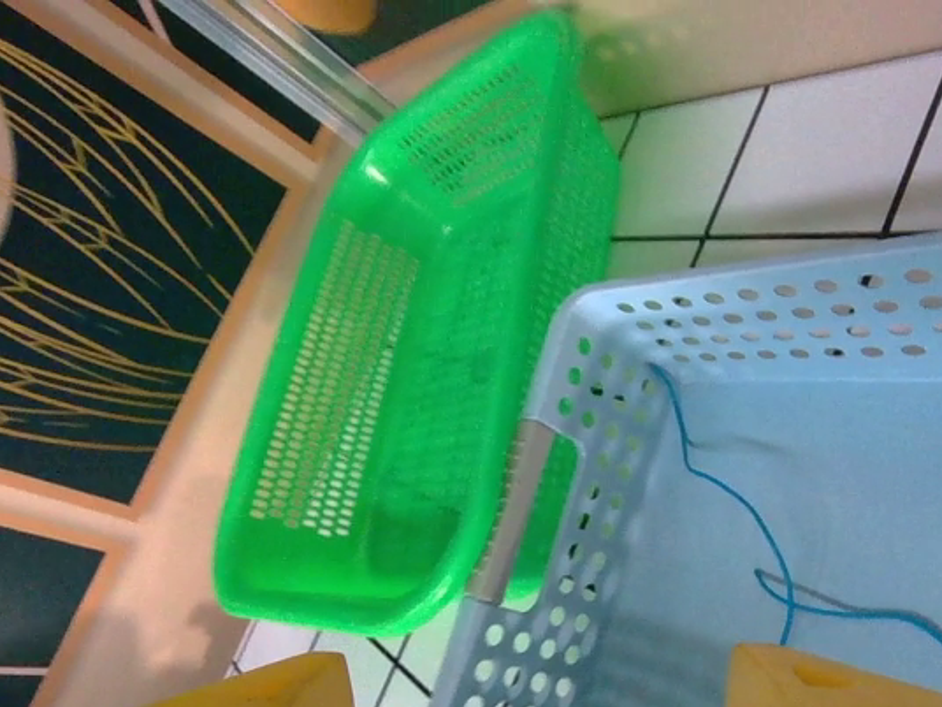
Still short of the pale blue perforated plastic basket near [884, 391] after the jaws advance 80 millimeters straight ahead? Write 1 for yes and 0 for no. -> 1
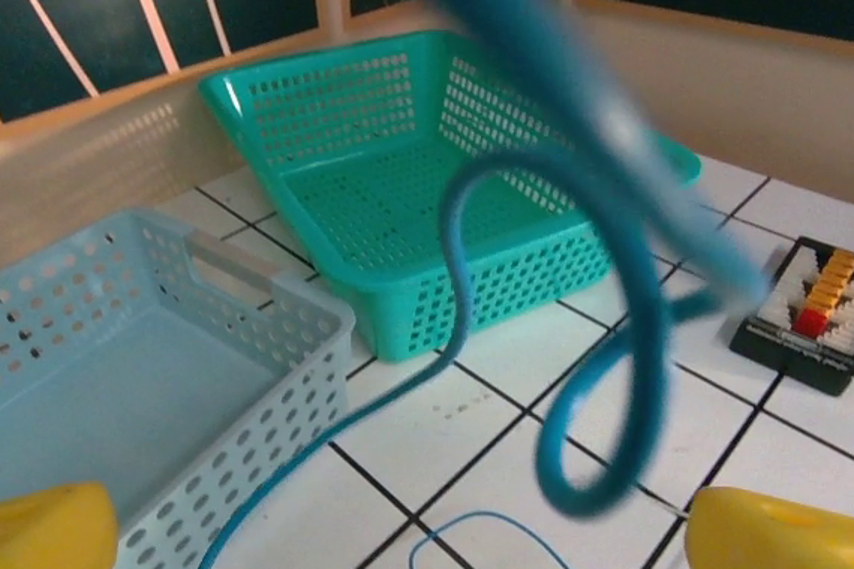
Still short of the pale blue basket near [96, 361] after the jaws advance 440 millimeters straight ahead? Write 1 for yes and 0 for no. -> 0
